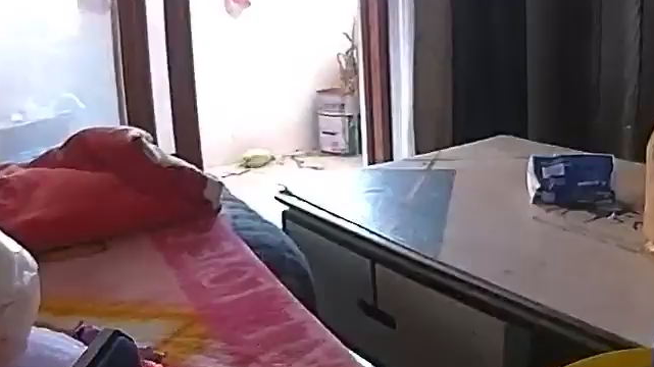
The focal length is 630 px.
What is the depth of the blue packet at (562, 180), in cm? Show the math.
Physical size ≈ 15.7 cm
Edges: (527, 180), (612, 180)
Size in pixels = 612 − 527 = 85 px
Distance = focal length × physical size / size in pixels = 630 × 15.7 / 85 = 116.4 cm
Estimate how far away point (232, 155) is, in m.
2.996
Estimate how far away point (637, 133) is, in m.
2.301
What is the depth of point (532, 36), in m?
2.270
